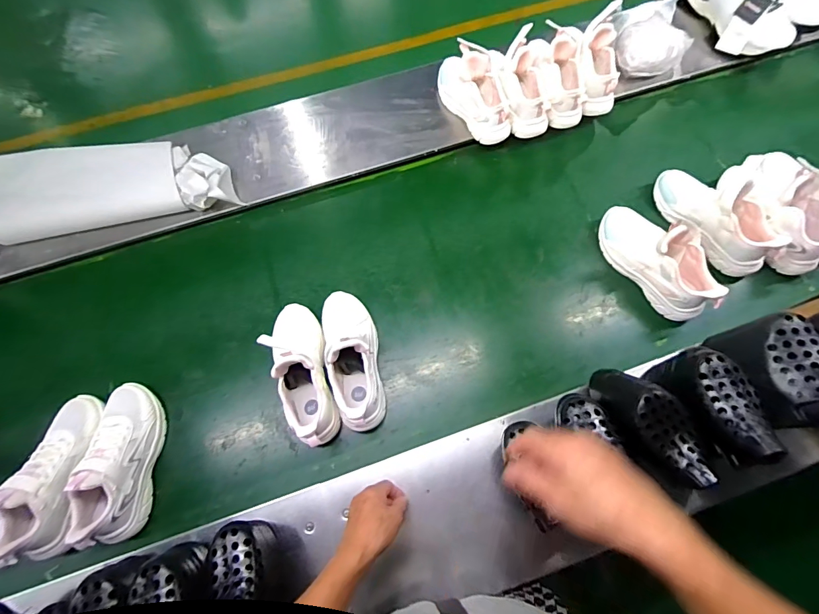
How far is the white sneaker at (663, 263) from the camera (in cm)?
76.6
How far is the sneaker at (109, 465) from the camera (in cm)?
67.3
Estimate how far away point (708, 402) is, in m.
0.52
